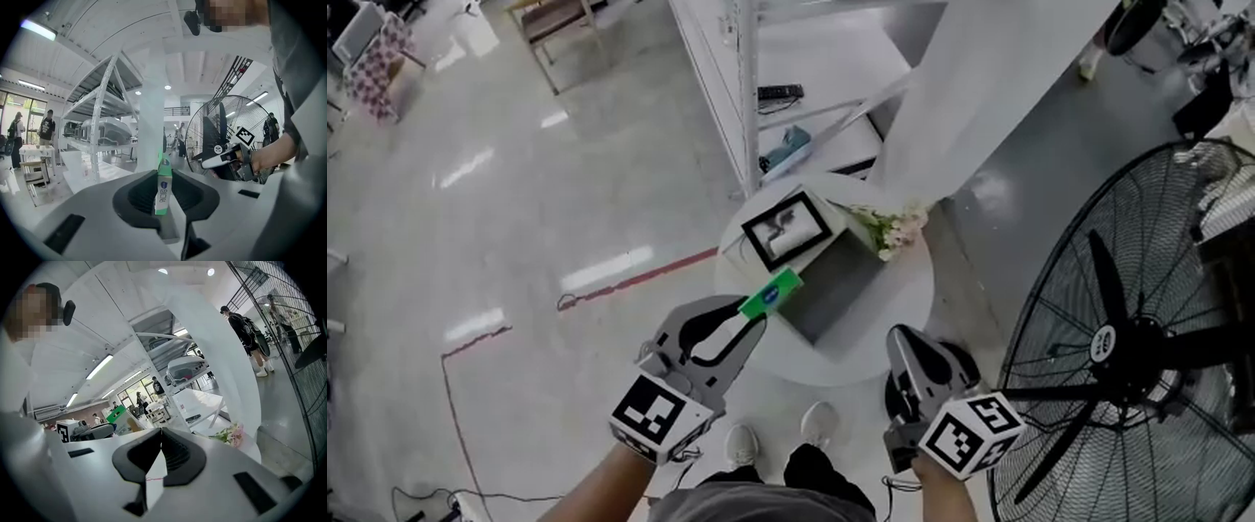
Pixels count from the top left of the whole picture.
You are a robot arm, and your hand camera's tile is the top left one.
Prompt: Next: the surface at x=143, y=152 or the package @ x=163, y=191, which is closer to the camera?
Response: package @ x=163, y=191

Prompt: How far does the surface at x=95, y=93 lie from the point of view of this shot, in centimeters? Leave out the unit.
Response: 41.5

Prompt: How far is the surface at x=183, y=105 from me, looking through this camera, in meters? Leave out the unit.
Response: 5.793

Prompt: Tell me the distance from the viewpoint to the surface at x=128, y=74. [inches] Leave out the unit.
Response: 31.2

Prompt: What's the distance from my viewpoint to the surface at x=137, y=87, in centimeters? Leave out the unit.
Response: 105.3

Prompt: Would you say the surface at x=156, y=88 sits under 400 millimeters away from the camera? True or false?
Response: false

